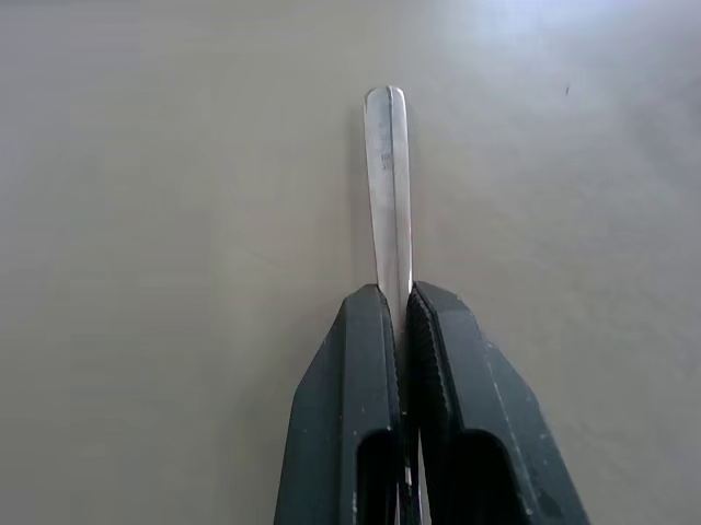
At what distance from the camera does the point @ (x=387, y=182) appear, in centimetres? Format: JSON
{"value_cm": 11.6}

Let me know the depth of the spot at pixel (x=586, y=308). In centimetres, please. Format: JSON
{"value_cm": 10.8}

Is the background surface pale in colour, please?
Yes, it is pale.

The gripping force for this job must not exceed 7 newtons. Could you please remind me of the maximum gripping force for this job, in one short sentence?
The maximum gripping force is 7 newtons.

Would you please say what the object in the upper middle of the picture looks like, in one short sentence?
It looks like the slim, shiny metal handle of a utensil.

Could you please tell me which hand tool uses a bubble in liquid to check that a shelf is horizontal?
A spirit level.

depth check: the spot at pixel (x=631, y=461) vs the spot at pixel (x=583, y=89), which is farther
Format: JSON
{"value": "spot at pixel (x=583, y=89)"}

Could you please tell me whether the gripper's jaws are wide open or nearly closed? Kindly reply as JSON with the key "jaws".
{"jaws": "nearly closed"}

